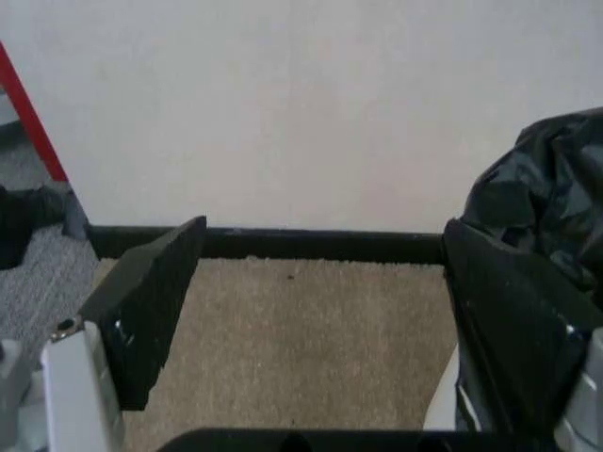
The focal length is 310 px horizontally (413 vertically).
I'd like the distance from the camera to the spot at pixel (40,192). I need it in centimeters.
61.8
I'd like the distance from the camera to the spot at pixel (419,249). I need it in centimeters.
53.5
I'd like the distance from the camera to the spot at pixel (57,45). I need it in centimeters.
35.0
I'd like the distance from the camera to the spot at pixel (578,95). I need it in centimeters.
37.4
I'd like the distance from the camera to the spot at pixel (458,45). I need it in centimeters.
34.7
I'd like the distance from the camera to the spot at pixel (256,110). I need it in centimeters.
39.4
